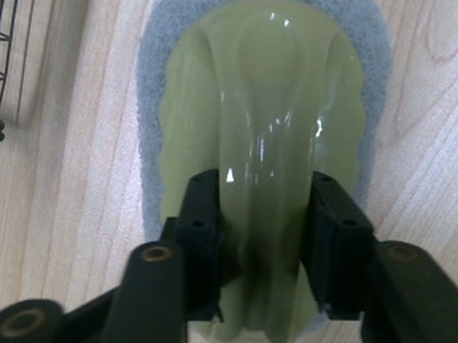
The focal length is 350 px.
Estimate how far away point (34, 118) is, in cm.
13.5
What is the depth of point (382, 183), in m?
0.135
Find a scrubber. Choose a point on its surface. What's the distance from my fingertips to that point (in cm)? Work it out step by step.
Where the fingertips would meet: pixel (253, 202), depth: about 11.4 cm
Scrubber: pixel (264, 61), depth: about 7.6 cm
Ahead = object depth - fingertip depth = 7.6 - 11.4 = -3.8 cm
Right of the fingertips: about -0.1 cm
Down from the fingertips: about -3.4 cm
Distance = sqrt(ahead^2 + right^2 + down^2) = sqrt((-3.8)^2 + (-0.1)^2 + (-3.4)^2) = 5.1 cm
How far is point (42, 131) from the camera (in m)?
0.136
